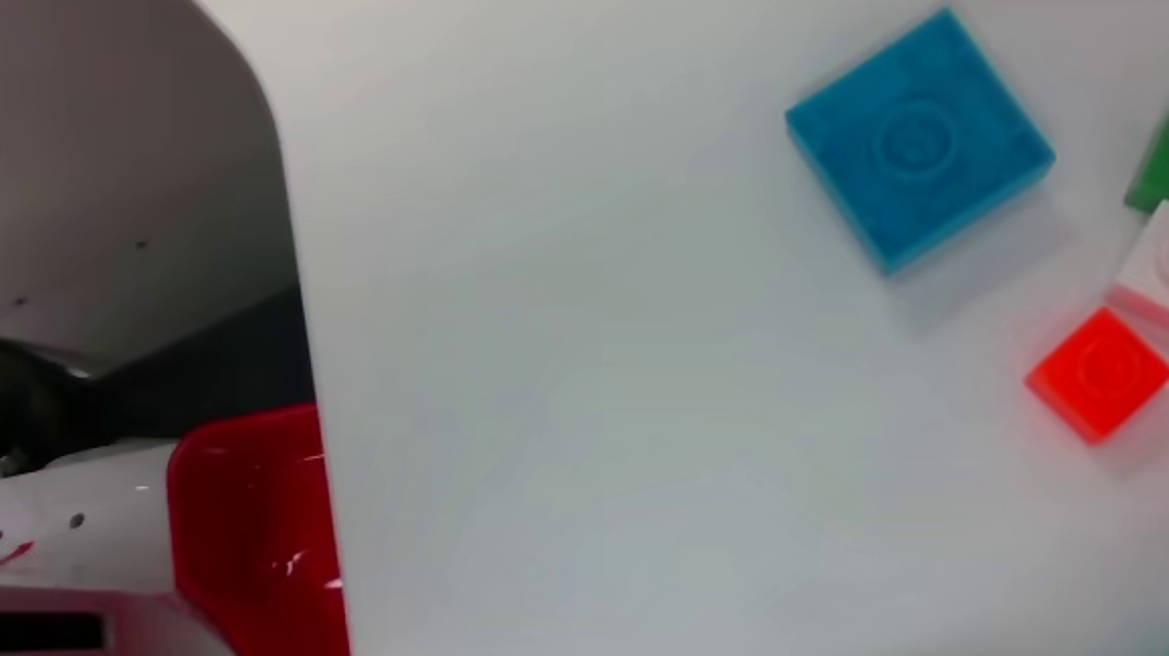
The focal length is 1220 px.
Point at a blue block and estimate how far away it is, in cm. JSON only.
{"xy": [919, 140], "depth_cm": 20.5}
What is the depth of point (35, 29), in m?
0.605
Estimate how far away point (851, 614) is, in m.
0.201
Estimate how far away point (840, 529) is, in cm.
20.3
